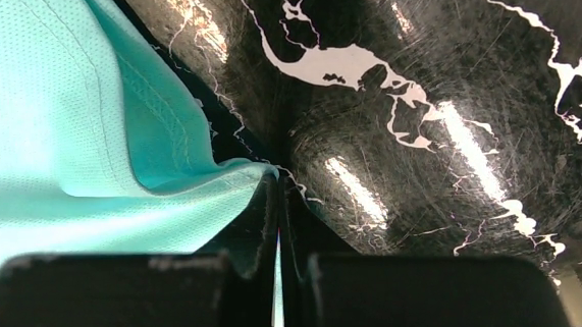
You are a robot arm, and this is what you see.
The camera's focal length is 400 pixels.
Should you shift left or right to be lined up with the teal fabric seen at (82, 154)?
Left
